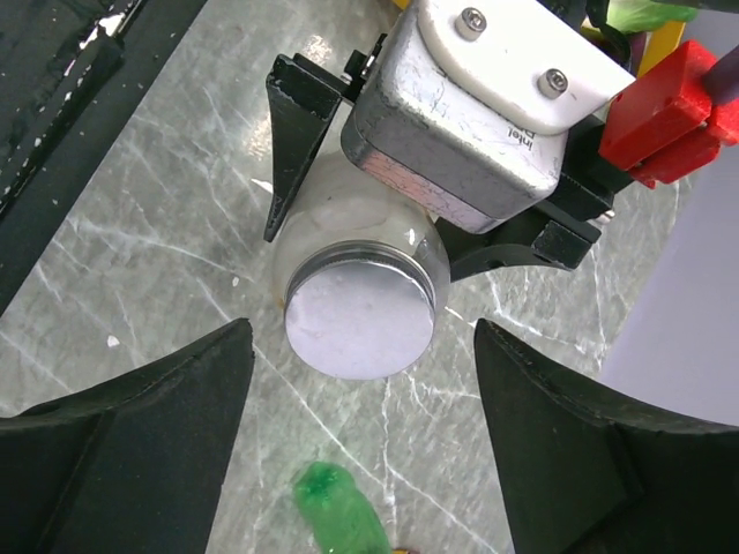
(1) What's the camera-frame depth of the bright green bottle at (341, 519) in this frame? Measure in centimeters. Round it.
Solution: Roughly 41cm.
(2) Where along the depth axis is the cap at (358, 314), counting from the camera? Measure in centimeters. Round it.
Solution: Roughly 16cm.
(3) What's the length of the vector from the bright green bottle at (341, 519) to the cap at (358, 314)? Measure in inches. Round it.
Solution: Roughly 13in.
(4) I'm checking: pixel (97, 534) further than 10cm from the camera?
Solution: No.
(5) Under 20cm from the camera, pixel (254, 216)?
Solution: No.
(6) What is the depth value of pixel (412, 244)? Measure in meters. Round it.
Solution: Roughly 0.16m.
